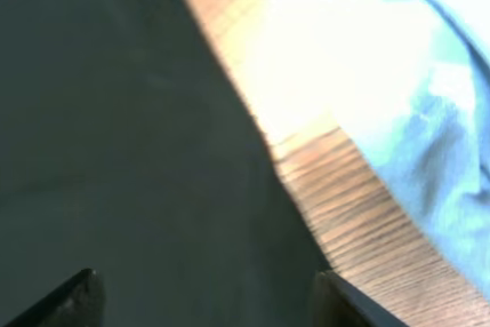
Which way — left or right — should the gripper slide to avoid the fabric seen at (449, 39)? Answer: left
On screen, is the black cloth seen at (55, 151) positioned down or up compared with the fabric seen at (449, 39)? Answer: down
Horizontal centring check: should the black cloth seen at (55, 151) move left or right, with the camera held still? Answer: right
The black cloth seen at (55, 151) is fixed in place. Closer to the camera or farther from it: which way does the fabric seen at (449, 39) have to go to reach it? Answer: farther
